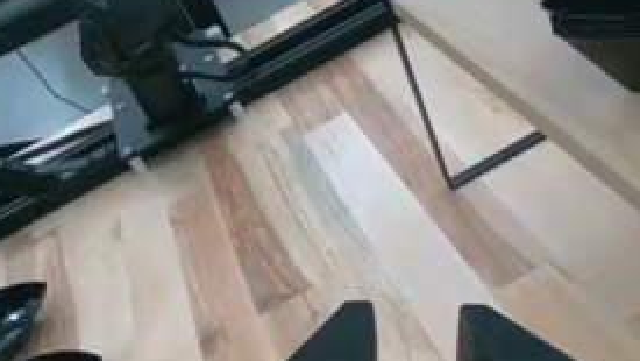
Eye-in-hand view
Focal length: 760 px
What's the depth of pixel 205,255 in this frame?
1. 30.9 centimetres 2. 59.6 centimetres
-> 2
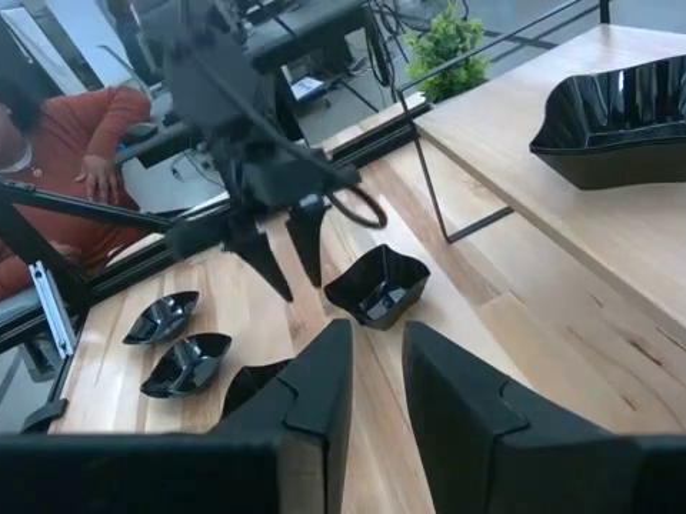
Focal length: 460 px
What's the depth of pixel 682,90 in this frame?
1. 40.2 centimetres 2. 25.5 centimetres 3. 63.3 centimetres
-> 2
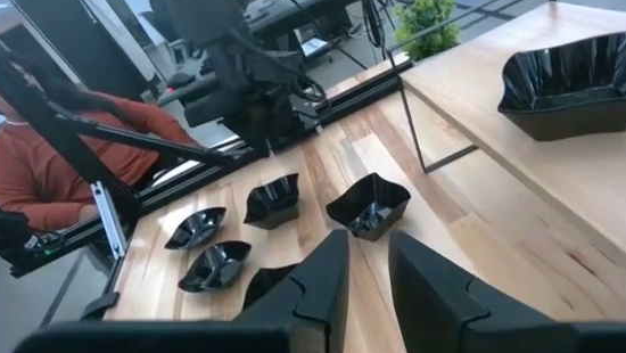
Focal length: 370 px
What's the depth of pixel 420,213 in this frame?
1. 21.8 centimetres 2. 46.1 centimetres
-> 2
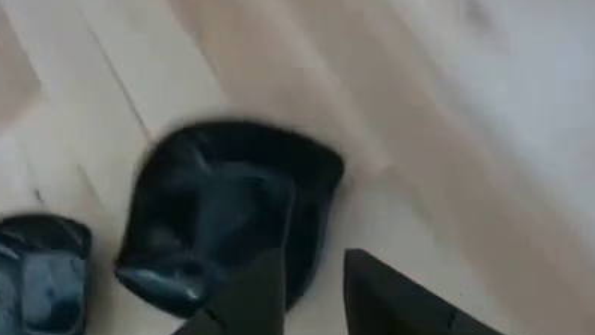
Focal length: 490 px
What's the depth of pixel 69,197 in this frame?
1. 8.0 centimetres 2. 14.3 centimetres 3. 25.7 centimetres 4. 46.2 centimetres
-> 3
